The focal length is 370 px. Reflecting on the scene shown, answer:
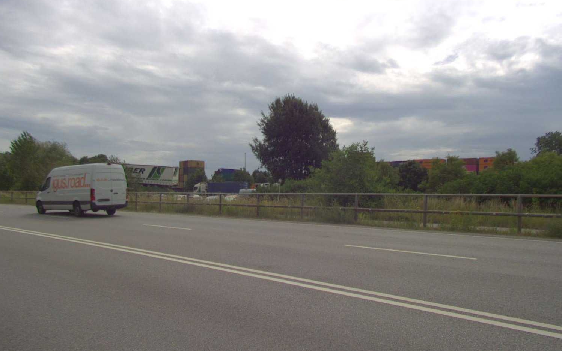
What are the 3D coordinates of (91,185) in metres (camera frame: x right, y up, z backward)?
(-9.20, -0.49, -18.02)

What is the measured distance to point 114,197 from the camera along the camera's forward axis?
17307mm

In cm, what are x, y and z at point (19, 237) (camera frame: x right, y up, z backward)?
(-804, -186, -1131)

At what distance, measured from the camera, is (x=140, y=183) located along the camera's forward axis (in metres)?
18.5

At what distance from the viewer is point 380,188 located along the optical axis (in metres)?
19.9

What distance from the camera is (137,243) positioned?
1011cm

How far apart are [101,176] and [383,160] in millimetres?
28907

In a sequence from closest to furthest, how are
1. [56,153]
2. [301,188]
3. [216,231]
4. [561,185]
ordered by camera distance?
[216,231]
[561,185]
[301,188]
[56,153]

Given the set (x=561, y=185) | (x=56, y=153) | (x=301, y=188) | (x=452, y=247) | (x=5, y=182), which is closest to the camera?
(x=452, y=247)

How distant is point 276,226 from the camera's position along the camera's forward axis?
1389 cm

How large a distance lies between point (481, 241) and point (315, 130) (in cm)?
3494

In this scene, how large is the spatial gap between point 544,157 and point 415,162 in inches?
1226

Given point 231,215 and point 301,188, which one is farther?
point 301,188

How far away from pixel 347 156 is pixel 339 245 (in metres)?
12.1

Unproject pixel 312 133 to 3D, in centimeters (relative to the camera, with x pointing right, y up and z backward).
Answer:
(367, 468, -4341)

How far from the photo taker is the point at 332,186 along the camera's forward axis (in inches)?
799

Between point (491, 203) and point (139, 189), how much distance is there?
17.5m

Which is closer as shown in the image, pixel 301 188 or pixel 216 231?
pixel 216 231

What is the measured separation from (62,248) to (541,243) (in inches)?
469

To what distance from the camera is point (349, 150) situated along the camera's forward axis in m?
20.5

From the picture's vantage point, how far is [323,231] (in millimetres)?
12099

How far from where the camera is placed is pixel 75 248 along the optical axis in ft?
30.4

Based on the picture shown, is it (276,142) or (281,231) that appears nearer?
(281,231)
